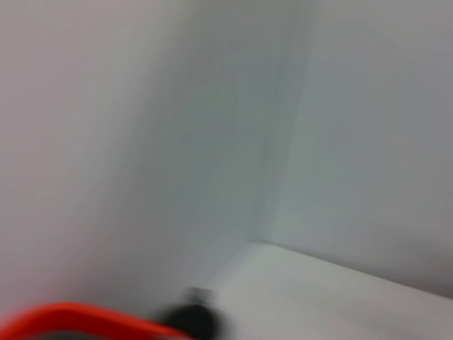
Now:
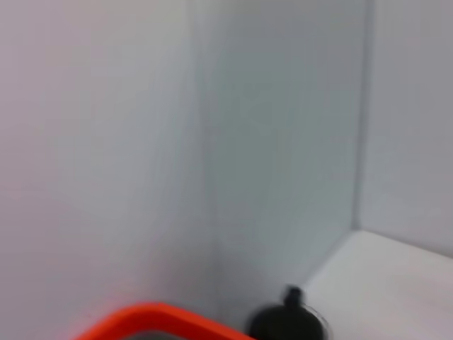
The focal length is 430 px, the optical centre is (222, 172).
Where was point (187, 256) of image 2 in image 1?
[119, 258]
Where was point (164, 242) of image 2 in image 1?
[98, 242]
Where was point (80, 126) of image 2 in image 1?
[27, 117]
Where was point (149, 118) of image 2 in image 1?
[93, 117]
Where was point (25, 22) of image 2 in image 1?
out of view
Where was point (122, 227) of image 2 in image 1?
[59, 223]
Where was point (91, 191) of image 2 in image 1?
[33, 183]
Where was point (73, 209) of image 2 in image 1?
[13, 200]
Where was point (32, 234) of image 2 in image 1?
out of view
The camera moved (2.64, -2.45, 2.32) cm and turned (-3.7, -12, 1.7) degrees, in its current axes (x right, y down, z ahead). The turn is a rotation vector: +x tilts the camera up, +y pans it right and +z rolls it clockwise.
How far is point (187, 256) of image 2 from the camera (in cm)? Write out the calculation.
Match in image 1: (119, 258)
Lens distortion: small
With the camera's turn undone = (119, 258) rotated by (3.7, 12, -1.7) degrees = (214, 229)
Shift in x = 214 - 187 = 27 px
Pixels from centre = 214 - 222 = -8 px
Depth = (focal length * move right - pixels from centre * move ahead) / shift = (430 * 2.64 - (-8) * 2.32) / 27 = (1135.2 - (-18.56)) / 27 = 1153.76 / 27 = 42.7 cm
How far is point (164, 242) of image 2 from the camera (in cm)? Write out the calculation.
Match in image 1: (98, 242)
Lens distortion: small
With the camera's turn undone = (98, 242) rotated by (3.7, 12, -1.7) degrees = (194, 214)
Shift in x = 194 - 164 = 30 px
Pixels from centre = 194 - 222 = -28 px
Depth = (focal length * move right - pixels from centre * move ahead) / shift = (430 * 2.64 - (-28) * 2.32) / 30 = (1135.2 - (-64.96)) / 30 = 1200.16 / 30 = 40.0 cm
